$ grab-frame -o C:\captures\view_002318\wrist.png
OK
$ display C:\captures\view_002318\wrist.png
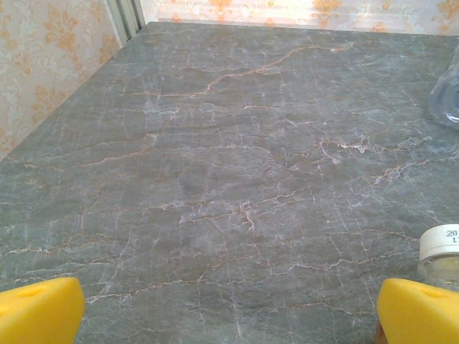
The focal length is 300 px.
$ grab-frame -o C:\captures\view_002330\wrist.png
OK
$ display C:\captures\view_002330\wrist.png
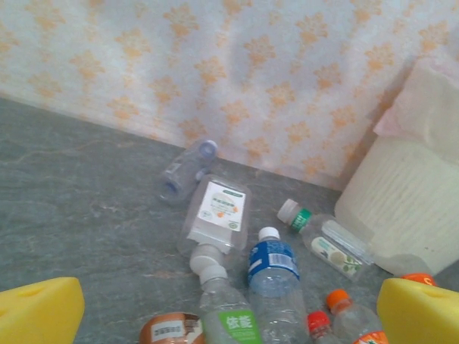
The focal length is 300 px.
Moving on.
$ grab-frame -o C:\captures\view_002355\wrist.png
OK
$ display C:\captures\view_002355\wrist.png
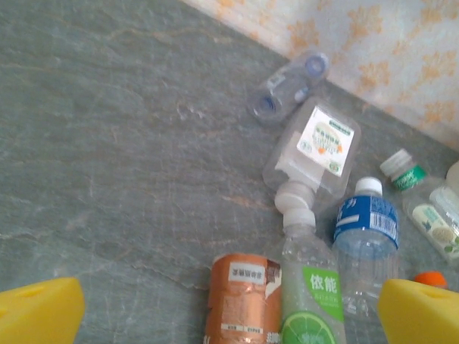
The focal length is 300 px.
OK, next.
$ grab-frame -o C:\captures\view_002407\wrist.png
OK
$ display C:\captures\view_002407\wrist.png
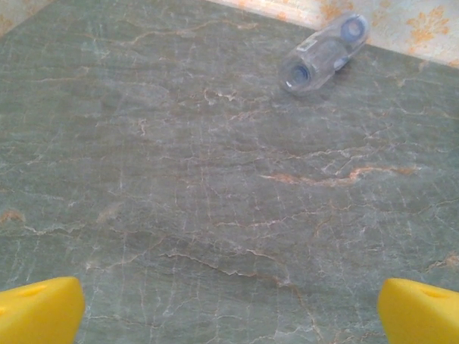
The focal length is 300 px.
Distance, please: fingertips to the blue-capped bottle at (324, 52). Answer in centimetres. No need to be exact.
33 cm
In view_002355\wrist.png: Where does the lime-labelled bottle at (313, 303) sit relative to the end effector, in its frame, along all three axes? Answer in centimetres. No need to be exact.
Right by 7 cm, down by 12 cm, forward by 10 cm
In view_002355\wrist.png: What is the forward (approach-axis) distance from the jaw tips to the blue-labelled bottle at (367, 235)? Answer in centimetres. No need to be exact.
18 cm
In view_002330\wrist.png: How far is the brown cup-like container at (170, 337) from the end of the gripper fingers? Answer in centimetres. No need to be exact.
19 cm
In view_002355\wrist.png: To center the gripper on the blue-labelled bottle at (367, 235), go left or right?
Right
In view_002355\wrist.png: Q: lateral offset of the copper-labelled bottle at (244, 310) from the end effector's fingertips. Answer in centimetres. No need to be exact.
Right by 1 cm
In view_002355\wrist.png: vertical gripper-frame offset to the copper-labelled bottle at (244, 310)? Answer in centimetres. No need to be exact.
Down by 10 cm
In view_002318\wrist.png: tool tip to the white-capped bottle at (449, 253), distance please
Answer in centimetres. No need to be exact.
10 cm
